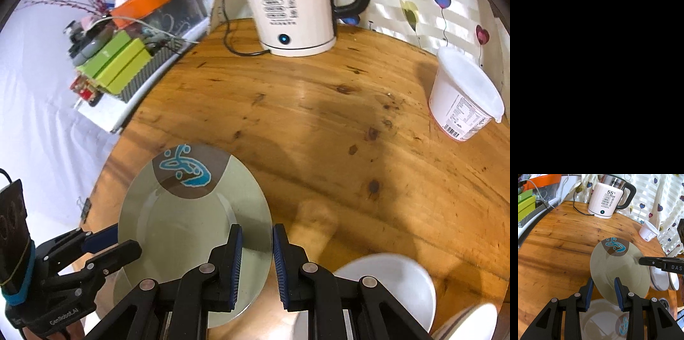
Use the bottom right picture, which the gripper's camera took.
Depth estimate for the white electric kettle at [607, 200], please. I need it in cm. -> 29.2 cm from the camera.
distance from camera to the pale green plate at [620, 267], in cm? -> I'd say 15.5 cm.
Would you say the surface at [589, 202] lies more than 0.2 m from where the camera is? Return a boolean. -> true
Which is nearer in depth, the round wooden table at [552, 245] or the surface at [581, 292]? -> The surface at [581, 292], by the look of it.
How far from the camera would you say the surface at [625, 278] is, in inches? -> The depth is 5.7 in.
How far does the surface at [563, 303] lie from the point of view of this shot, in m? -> That's 0.063 m.
